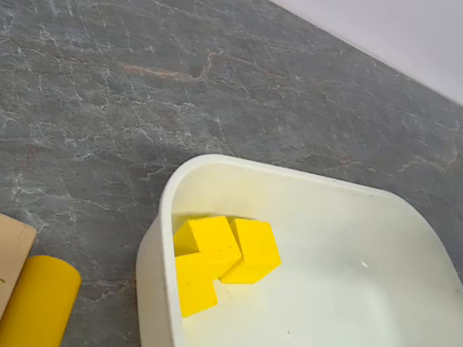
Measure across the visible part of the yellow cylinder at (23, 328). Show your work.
Real size ~ 2.8 cm
Edges: (0, 321), (60, 341)
Size in pixels = sqrt((60 - 0)**2 + (341 - 321)**2) = 63 px
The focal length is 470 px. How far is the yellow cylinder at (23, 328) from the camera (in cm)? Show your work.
Depth = focal length * real size / size in pixels = 470 * 2.8 / 63 = 20.9 cm
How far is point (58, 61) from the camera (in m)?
0.335
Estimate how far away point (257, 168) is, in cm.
28.8
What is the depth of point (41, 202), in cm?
27.6
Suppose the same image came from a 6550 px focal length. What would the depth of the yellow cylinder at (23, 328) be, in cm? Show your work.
Depth = focal length * real size / size in pixels = 6550 * 2.8 / 63 = 291.1 cm
